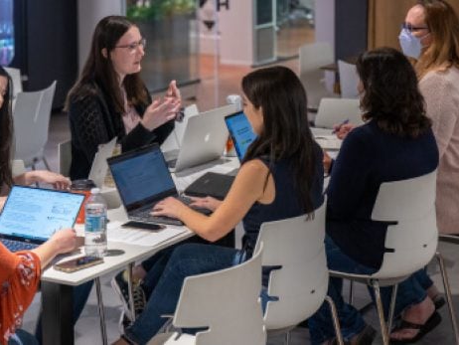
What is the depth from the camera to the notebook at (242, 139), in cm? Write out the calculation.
Edges: (227, 115), (243, 159)
Actual size across the view ≈ 22.1 cm
Apparent size = sqrt((243 - 227)^2 + (159 - 115)^2) = 47 px
Focal length ≈ 1120 px
Depth = focal length * actual size / apparent size = 1120 * 22.1 / 47 = 526.6 cm
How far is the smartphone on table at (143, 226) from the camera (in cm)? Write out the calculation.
Edges: (123, 223), (163, 228)
Actual size across the view ≈ 14.8 cm
Apparent size = sqrt((163 - 123)^2 + (228 - 223)^2) = 40 px
Depth = focal length * actual size / apparent size = 1120 * 14.8 / 40 = 414.4 cm
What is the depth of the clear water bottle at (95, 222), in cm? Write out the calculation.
Edges: (96, 187), (95, 256)
Actual size across the view ≈ 23.7 cm
Apparent size = sqrt((96 - 95)^2 + (256 - 187)^2) = 69 px
Depth = focal length * actual size / apparent size = 1120 * 23.7 / 69 = 384.7 cm
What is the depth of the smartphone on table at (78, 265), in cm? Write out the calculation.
Edges: (57, 270), (101, 257)
Actual size across the view ≈ 15.1 cm
Apparent size = sqrt((101 - 57)^2 + (270 - 257)^2) = 46 px
Depth = focal length * actual size / apparent size = 1120 * 15.1 / 46 = 367.7 cm
